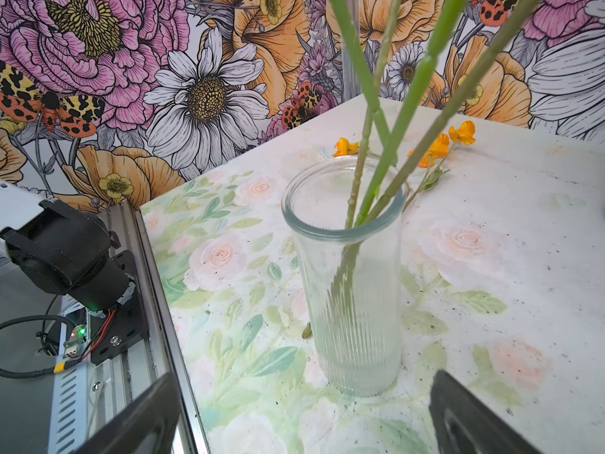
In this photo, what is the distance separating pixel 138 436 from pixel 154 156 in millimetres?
671

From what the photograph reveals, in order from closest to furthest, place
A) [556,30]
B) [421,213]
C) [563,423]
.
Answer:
[563,423] → [421,213] → [556,30]

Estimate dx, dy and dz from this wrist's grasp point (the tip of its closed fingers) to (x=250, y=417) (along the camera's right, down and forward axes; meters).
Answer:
(-0.052, 0.125, 0.155)

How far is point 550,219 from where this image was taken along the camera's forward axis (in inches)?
13.46

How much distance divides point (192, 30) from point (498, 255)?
0.692 m

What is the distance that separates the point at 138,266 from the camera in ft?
1.460

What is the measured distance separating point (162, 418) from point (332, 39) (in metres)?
0.886

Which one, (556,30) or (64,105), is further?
(64,105)

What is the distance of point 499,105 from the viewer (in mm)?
546

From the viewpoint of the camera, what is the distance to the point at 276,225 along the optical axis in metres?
0.447

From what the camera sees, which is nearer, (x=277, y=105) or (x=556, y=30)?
(x=556, y=30)

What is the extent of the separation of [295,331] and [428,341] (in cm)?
14.8

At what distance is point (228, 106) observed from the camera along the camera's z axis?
2.199 ft

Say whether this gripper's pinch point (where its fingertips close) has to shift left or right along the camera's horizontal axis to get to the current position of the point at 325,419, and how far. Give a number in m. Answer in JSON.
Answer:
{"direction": "right", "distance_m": 0.022}

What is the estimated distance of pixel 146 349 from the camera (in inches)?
12.84

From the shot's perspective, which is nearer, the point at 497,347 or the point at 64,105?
the point at 497,347

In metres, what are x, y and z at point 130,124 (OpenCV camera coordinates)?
(-0.379, -0.208, 0.572)

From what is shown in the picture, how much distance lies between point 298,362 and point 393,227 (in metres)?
0.210

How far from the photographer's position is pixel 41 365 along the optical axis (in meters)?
0.340

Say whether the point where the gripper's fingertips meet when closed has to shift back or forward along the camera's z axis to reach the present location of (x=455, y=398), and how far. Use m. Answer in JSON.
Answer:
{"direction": "back", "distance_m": 0.018}

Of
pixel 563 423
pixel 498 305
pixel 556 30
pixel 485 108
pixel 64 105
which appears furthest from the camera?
pixel 485 108

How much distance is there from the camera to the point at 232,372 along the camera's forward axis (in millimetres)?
282

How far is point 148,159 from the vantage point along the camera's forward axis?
61.9 cm

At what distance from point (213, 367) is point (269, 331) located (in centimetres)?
7.3

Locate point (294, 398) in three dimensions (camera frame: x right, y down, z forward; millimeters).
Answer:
(-8, 164, 252)

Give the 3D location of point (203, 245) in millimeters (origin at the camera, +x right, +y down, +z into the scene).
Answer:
(-175, 33, 449)

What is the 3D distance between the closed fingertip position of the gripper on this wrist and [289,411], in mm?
193
